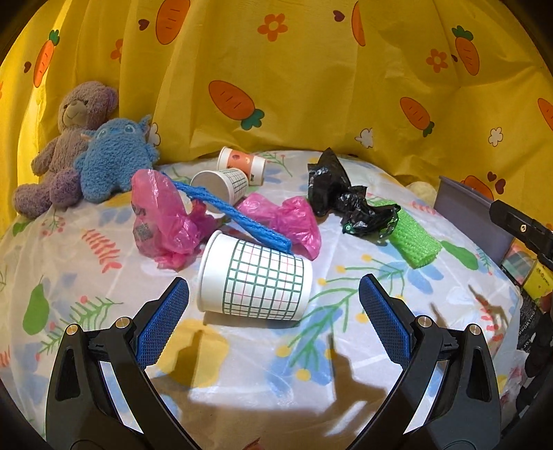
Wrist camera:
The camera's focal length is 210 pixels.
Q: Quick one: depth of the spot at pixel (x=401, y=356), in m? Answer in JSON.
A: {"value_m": 0.058}
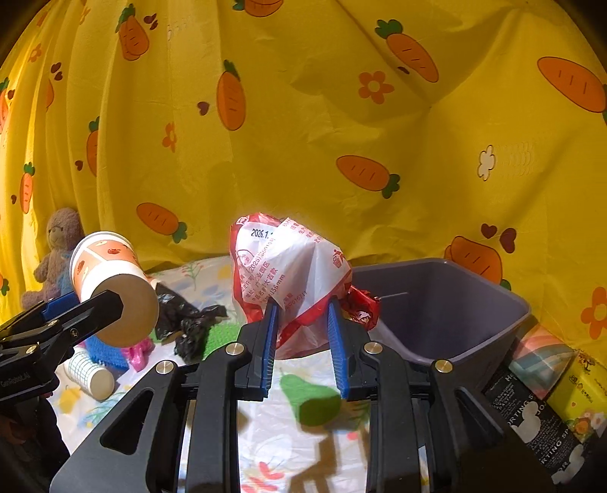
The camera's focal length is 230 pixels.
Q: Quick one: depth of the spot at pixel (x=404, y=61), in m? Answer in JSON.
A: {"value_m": 0.347}
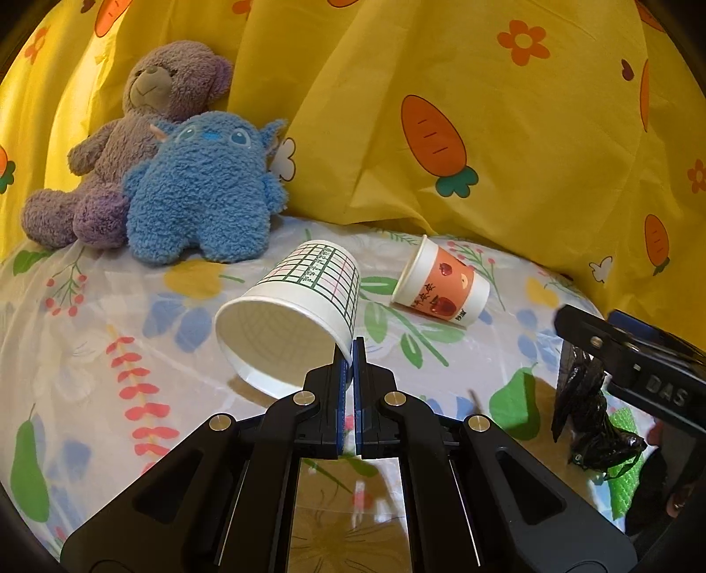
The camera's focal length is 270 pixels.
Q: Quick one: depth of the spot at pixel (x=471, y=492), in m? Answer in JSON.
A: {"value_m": 0.050}
